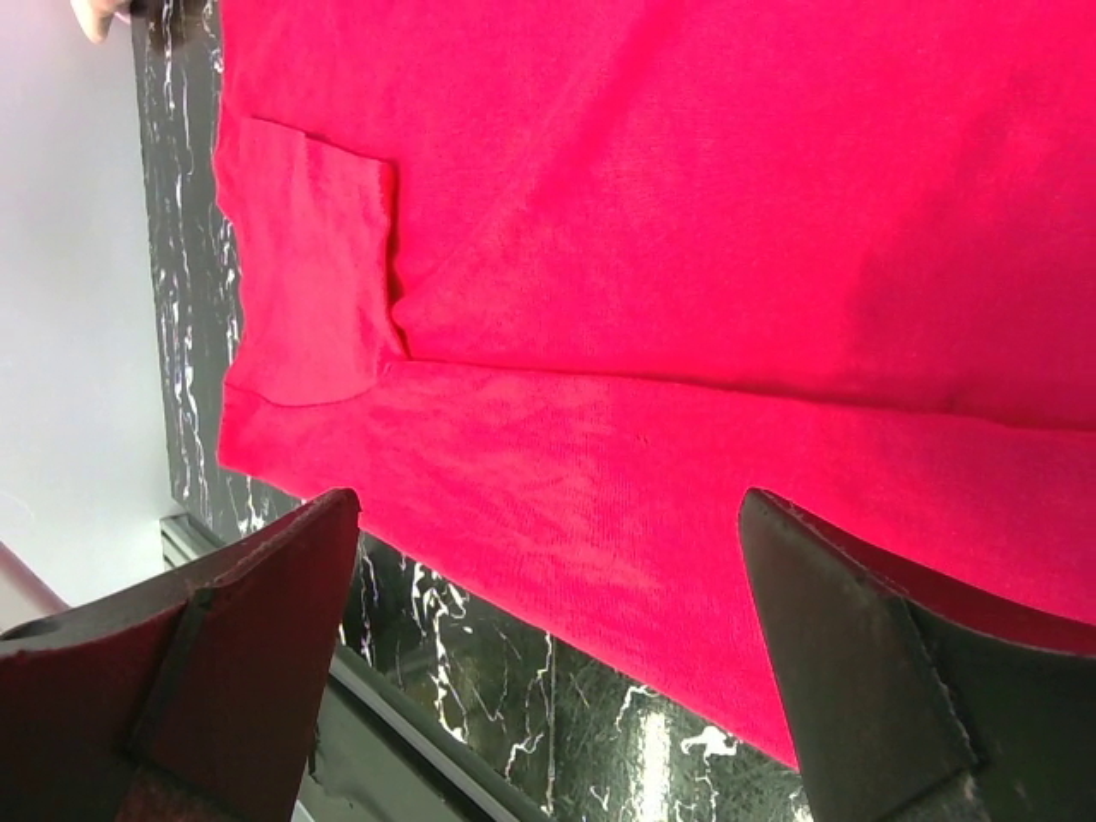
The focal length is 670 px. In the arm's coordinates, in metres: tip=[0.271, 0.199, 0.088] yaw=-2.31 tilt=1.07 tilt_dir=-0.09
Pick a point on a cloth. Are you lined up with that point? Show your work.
Cloth: pixel (600, 266)
Going straight down, the gripper lands at: (730, 467)
Error right in the picture ≈ -0.050 m
Error up in the picture ≈ 0.062 m
Picture right, in the arm's axes = (cos(yaw), sin(yaw)) = (cos(-2.31), sin(-2.31)) = (-0.674, -0.739)
Picture up, in the arm's axes = (-sin(yaw), cos(yaw)) = (0.739, -0.674)
Move = error right * picture right + error up * picture up = -0.050 * (-0.674, -0.739) + 0.062 * (0.739, -0.674) = (0.080, -0.005) m
Goal = tip + move = (0.271, 0.199) + (0.080, -0.005) = (0.351, 0.194) m
Length of the move = sqrt(0.080^2 + (-0.005)^2) = 0.080 m
Lined up (within 0.02 m)? 0.080 >= 0.02, so no
